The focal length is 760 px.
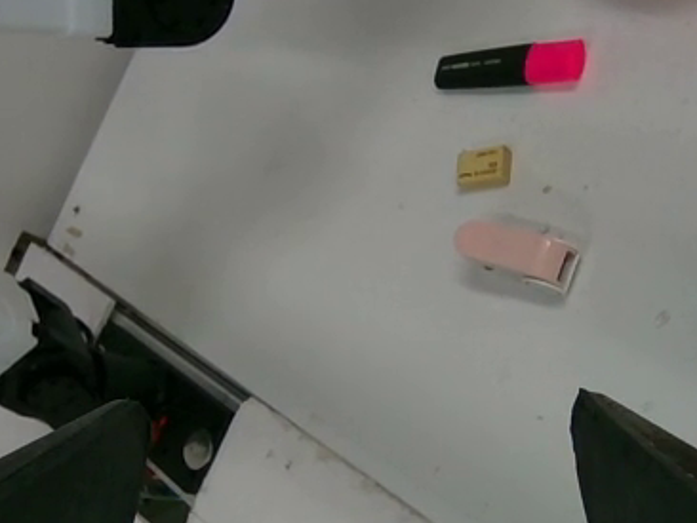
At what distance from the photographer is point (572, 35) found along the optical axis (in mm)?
471

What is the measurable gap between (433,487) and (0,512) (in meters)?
0.366

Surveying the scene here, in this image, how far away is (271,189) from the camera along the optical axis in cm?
60.4

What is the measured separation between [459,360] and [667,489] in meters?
0.356

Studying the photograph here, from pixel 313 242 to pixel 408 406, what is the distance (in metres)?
0.154

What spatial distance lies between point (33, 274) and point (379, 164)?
0.445 meters

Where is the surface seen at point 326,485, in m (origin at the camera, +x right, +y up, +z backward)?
(-0.014, -0.146, -0.480)

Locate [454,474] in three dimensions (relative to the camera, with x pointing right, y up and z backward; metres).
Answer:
(0.061, -0.124, -0.427)

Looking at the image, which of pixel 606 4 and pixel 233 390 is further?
pixel 233 390

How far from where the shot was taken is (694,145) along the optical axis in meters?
0.400

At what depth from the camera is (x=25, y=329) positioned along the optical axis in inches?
19.36

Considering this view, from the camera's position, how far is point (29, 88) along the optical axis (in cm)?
78.7

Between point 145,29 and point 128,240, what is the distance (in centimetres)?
34.1

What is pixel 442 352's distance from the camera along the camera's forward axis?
1.503ft

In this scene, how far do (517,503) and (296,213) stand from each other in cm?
27.8

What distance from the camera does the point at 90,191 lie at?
78.3 centimetres

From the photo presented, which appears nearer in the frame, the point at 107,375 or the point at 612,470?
the point at 612,470

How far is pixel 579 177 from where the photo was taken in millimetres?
437

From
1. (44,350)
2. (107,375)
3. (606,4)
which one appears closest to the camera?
(606,4)

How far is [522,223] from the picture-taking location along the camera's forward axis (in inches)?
17.76

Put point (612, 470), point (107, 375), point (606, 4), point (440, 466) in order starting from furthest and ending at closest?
1. point (107, 375)
2. point (606, 4)
3. point (440, 466)
4. point (612, 470)

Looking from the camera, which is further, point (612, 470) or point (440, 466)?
point (440, 466)

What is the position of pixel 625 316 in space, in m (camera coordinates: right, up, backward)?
(0.148, -0.029, -0.393)
